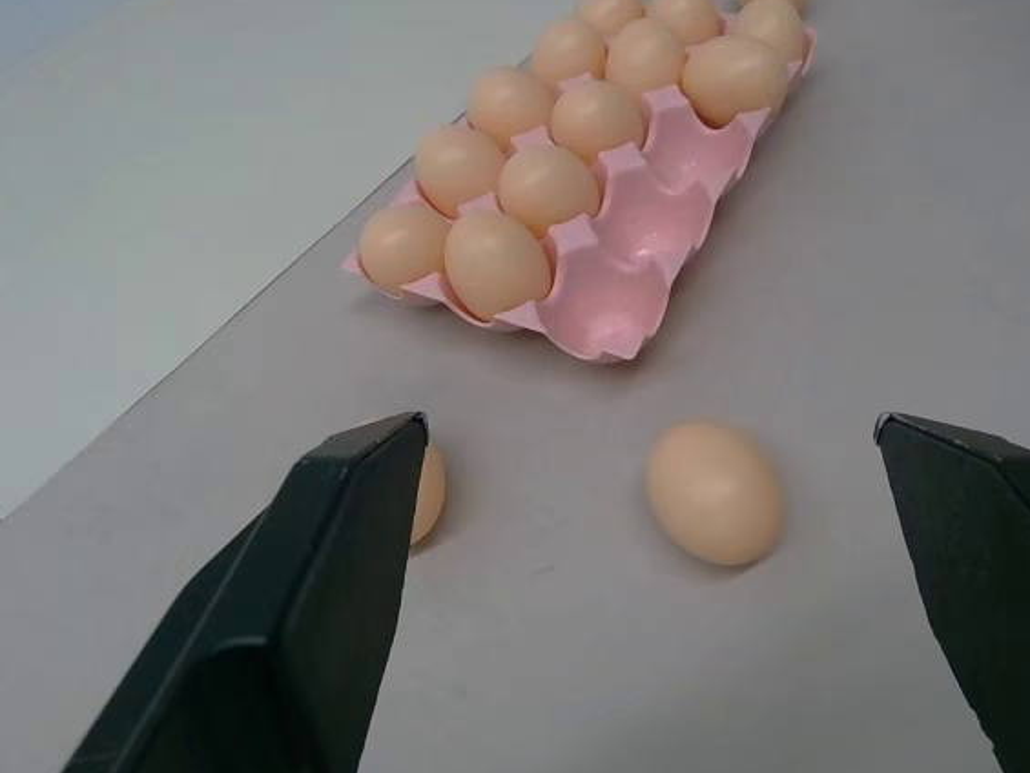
Would a 26 millimeters slot accommodate the egg at <715, 489> widthwise?
Nope
How far is the egg at <715, 489> from me, looking through this camera? Tell me briefly.
About 212 millimeters.
